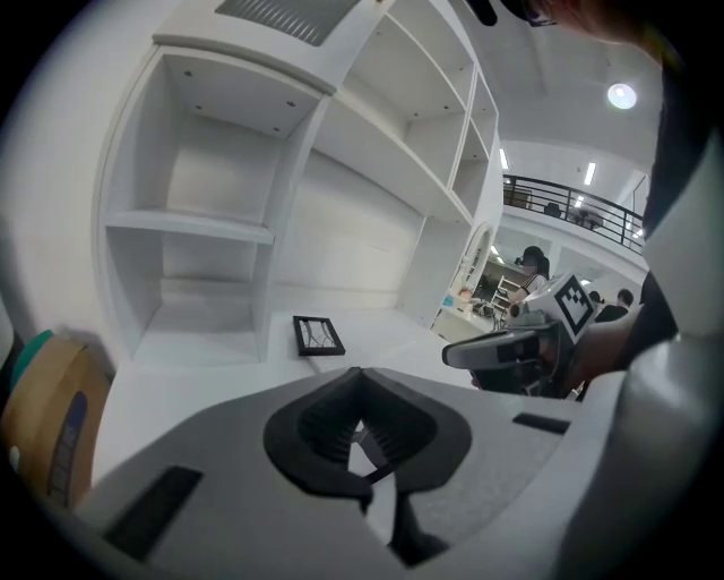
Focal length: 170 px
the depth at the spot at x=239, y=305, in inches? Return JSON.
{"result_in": 16.8}
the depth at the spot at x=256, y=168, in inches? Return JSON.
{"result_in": 13.3}
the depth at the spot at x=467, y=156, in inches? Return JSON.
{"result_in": 22.5}
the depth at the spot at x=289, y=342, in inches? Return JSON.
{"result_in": 16.0}
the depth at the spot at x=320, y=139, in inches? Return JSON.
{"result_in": 13.4}
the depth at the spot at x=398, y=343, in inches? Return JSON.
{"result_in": 22.1}
